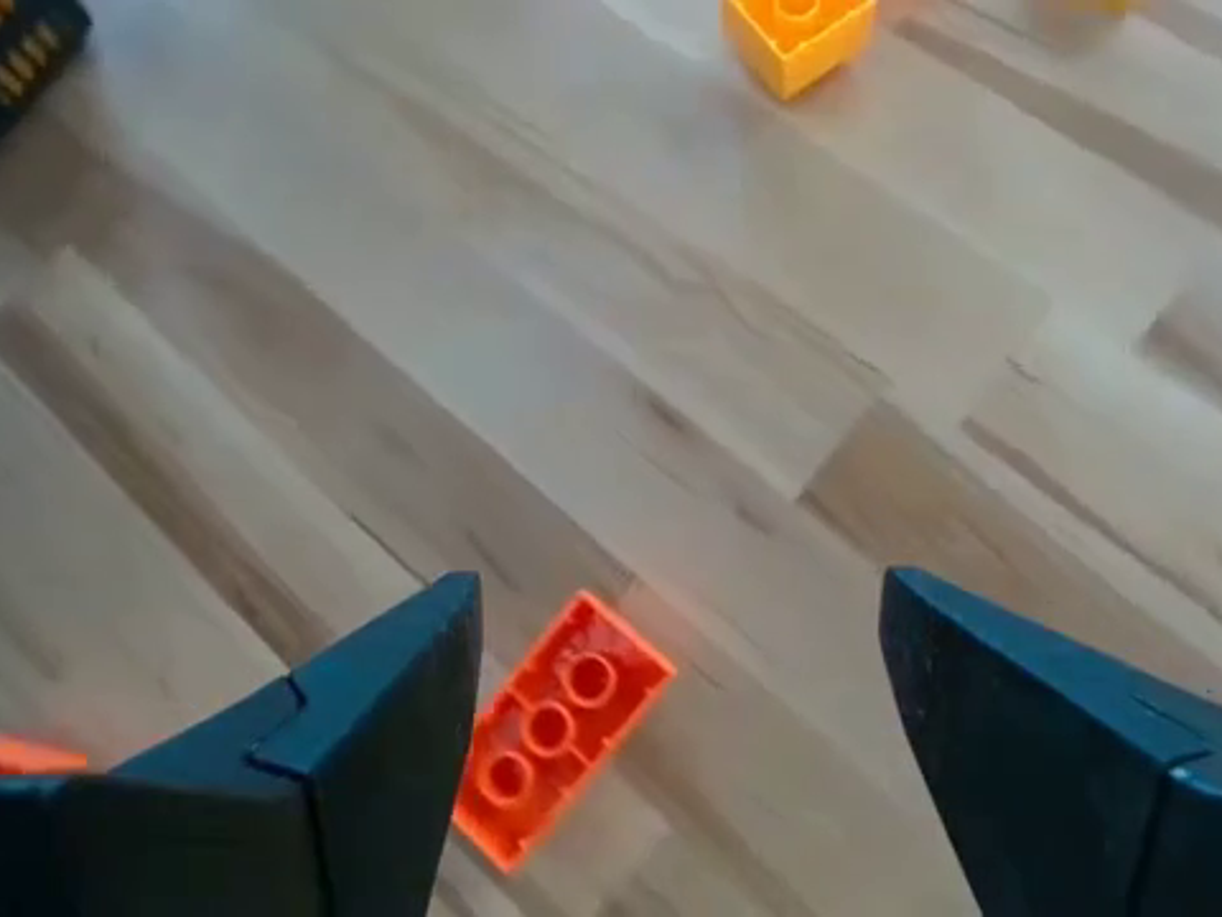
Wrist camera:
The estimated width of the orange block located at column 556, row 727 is 1.3 in.
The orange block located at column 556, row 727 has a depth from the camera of 8.2 in.
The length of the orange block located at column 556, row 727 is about 2.6 in.
